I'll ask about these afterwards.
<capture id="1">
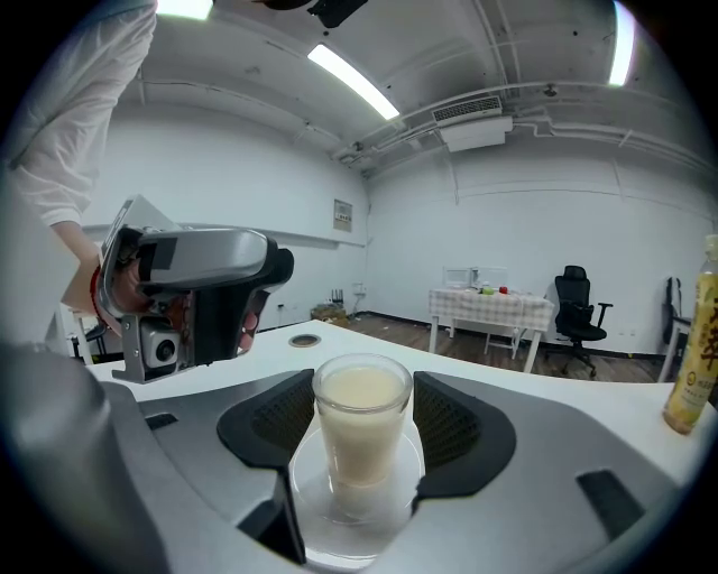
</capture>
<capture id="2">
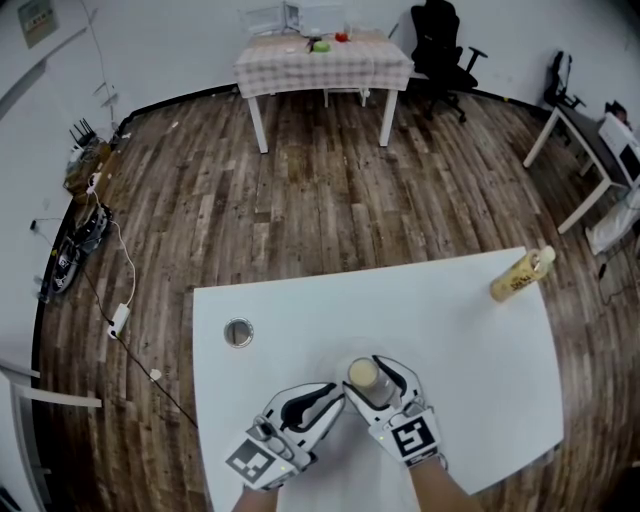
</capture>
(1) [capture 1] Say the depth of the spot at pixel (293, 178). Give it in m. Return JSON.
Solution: {"value_m": 2.18}
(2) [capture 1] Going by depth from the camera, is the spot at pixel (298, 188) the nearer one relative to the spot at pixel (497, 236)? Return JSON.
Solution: {"value": false}
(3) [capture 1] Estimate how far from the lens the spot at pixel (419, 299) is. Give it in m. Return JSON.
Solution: {"value_m": 2.88}
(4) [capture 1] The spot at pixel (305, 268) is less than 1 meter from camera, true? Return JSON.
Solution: {"value": false}
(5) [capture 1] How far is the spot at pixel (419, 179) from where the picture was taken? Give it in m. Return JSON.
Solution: {"value_m": 2.63}
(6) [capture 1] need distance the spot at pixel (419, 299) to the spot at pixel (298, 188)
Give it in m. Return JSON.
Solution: {"value_m": 2.71}
